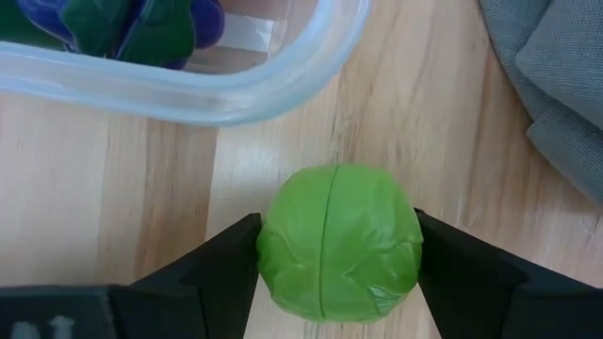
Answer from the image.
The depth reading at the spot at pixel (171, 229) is 118 mm.
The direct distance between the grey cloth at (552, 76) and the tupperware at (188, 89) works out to 102 mm.
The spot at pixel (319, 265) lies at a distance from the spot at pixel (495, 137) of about 83 mm.
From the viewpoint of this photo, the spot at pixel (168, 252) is 118 mm away.
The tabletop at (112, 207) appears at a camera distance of 118 mm.
